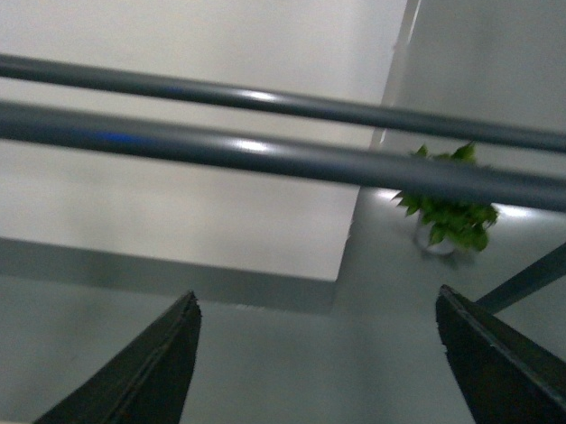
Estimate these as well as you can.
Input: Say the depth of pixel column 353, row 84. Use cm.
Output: 61.5 cm
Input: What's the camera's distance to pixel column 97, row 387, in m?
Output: 0.064 m
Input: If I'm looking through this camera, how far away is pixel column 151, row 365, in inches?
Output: 2.7 in
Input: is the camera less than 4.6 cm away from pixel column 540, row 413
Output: No
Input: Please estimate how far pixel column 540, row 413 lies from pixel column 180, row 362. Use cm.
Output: 7.3 cm
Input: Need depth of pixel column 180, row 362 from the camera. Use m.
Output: 0.083 m
